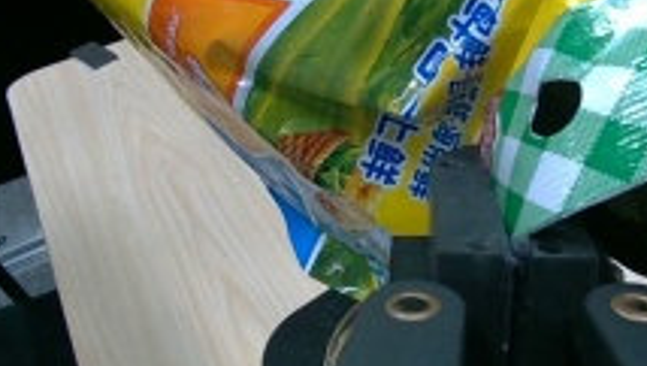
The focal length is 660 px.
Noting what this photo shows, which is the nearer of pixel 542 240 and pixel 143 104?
pixel 542 240

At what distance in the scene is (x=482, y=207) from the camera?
0.087 m

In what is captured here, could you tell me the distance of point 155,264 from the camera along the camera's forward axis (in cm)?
33.7

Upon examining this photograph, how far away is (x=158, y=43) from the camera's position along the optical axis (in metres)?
0.148

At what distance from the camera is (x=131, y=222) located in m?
0.367

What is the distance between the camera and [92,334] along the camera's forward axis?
31.1 centimetres

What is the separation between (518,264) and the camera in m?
0.080

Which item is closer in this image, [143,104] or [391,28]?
[391,28]

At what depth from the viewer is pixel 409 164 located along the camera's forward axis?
0.381ft

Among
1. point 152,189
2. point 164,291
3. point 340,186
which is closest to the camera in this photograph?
point 340,186

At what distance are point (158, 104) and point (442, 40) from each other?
1.259 feet

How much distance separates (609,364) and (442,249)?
0.023 metres

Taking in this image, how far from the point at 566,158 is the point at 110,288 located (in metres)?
0.283

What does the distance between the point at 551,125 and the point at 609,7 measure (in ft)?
0.058

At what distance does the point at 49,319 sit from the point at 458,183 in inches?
15.85

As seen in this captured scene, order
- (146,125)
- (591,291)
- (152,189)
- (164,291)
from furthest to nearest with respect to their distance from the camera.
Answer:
(146,125)
(152,189)
(164,291)
(591,291)

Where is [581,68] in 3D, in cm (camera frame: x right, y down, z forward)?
(3.5, -1.6, 8.5)

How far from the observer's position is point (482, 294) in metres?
0.077

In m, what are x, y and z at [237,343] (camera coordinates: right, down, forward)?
(-0.035, 0.067, 0.287)

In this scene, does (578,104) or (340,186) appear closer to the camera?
(578,104)

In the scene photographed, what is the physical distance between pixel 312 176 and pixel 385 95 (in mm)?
25

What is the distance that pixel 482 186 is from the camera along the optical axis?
9.2cm

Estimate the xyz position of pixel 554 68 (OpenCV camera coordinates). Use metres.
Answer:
(0.032, -0.016, 0.086)
